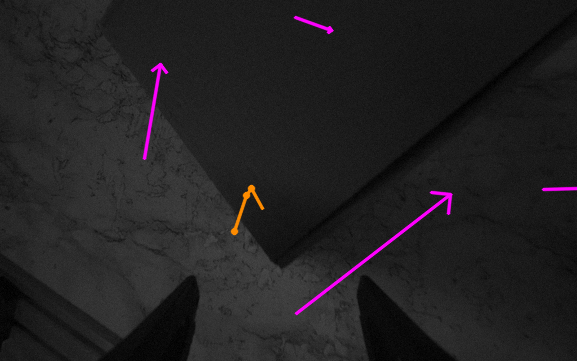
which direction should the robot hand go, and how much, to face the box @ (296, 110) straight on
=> Right: 0.6 centimetres / up: 7.3 centimetres
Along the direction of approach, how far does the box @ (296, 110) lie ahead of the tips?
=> 2.4 centimetres
